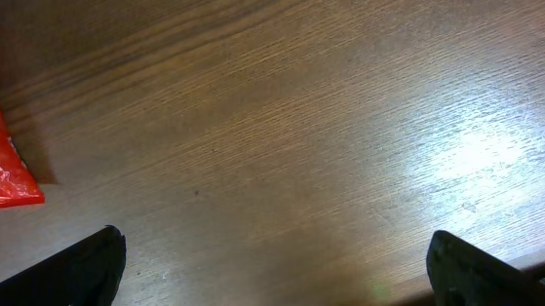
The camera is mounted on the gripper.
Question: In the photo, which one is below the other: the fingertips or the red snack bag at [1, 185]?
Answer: the fingertips

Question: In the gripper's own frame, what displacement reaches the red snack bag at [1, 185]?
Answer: left: 0.242 m, down: 0.088 m, forward: 0.156 m

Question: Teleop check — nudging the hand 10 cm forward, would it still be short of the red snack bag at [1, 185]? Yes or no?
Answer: yes

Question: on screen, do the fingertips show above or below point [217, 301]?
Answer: above

